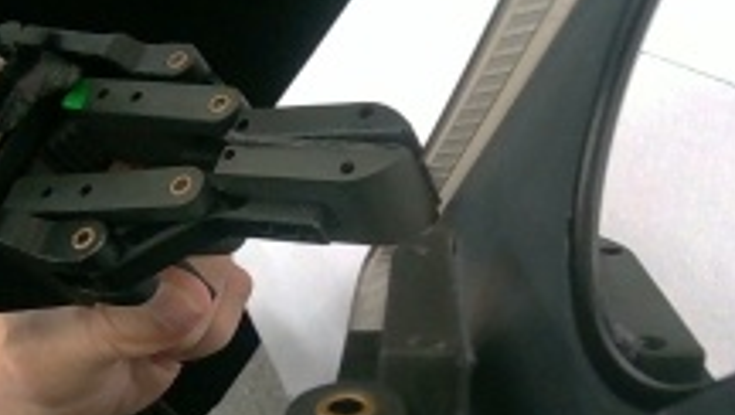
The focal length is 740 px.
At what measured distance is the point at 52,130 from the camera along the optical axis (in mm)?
183

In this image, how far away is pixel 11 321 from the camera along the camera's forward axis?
20.5 centimetres

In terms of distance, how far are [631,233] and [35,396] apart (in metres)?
0.181

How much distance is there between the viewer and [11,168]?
174mm

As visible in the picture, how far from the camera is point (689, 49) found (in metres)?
0.242

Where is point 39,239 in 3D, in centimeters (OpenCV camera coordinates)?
(-6.7, 0.7, 15.8)

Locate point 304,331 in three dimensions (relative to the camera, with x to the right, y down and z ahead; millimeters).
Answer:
(-29, 58, 347)

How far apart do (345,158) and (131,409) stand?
14.2cm

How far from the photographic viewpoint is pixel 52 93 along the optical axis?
181mm

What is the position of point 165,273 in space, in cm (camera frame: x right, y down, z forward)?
(-4.9, 1.7, 18.7)

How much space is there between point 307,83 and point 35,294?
1.016ft

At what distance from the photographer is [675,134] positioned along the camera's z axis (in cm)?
23.1

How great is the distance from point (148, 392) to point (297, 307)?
127 millimetres

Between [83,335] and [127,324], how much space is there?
0.59 inches

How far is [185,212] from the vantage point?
0.493 ft

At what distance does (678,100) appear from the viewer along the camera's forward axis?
0.236 m

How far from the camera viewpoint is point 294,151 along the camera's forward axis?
14.8cm

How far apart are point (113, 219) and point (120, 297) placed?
0.065 feet
